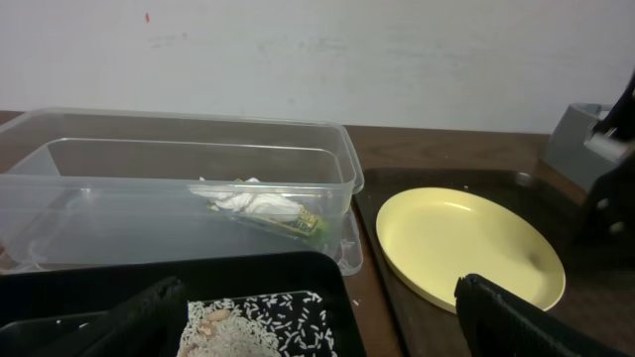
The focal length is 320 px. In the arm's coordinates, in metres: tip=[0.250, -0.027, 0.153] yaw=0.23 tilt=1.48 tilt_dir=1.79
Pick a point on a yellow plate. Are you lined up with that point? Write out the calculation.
Yellow plate: pixel (452, 236)
Going straight down, the gripper lands: below the picture
Gap right in the picture: about 0.165 m
Gap up in the picture: about 0.210 m
Picture right, in the arm's axes = (cos(yaw), sin(yaw)) = (cos(0.23), sin(0.23)) = (0.974, 0.228)
Picture up, in the arm's axes = (-sin(yaw), cos(yaw)) = (-0.228, 0.974)
Move = gap right * picture right + gap up * picture up = 0.165 * (0.974, 0.228) + 0.210 * (-0.228, 0.974) = (0.113, 0.242) m
Target = tip + move = (0.250, -0.027) + (0.113, 0.242) = (0.363, 0.215) m
Length of the move = sqrt(0.113^2 + 0.242^2) = 0.267 m
Lined up (within 0.02 m)? 0.267 >= 0.02, so no
